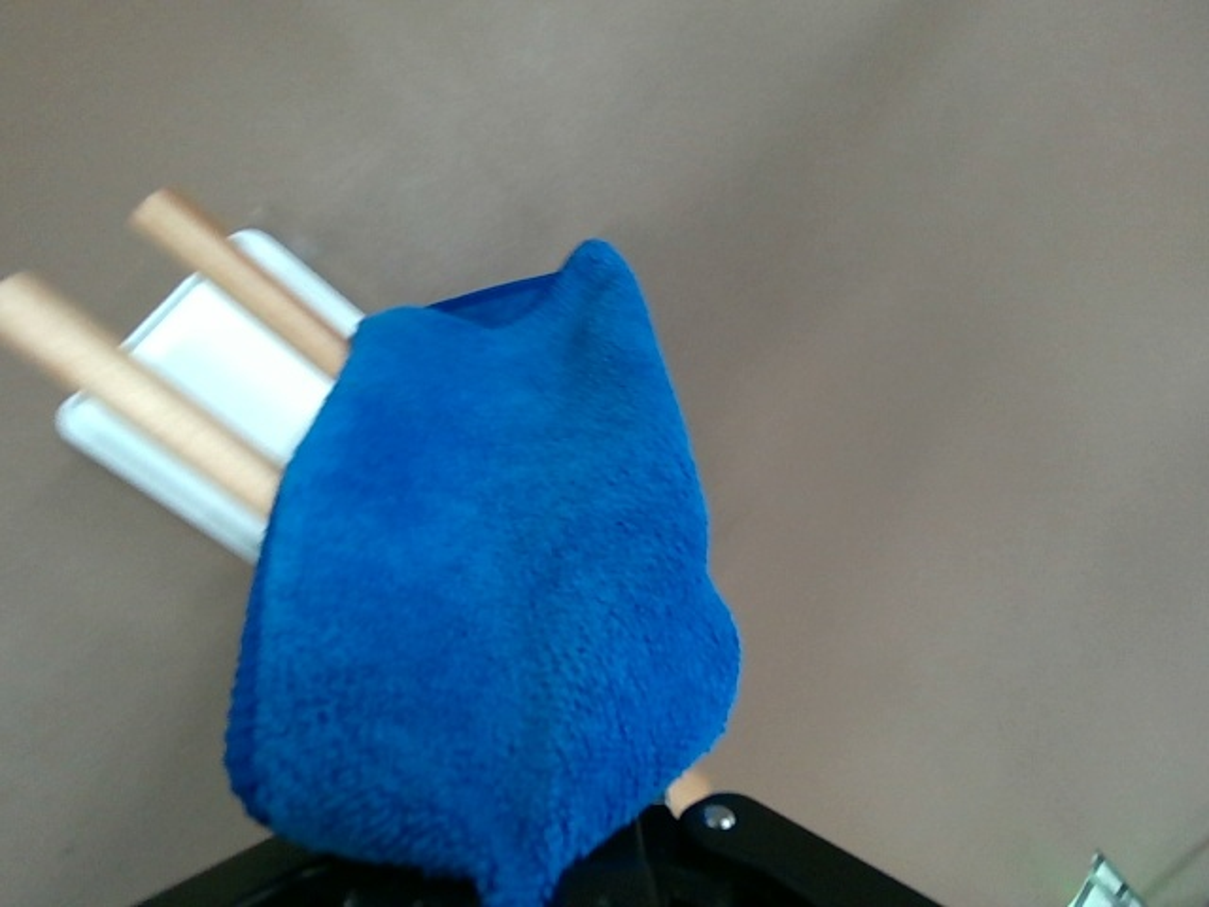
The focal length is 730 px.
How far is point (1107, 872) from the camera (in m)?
0.526
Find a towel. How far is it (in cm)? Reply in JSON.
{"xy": [488, 656], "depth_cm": 8.7}
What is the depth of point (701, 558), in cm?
9.9
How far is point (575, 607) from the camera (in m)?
0.090
